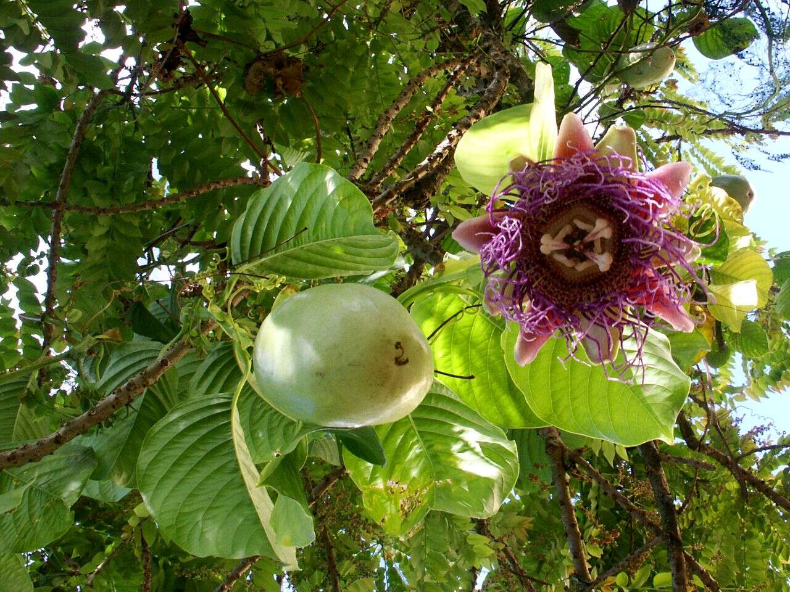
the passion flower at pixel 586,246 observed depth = 47.1 centimetres
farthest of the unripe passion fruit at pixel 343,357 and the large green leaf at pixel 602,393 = the large green leaf
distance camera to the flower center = 47.1 centimetres
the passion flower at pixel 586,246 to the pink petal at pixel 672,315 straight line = 5.9 centimetres
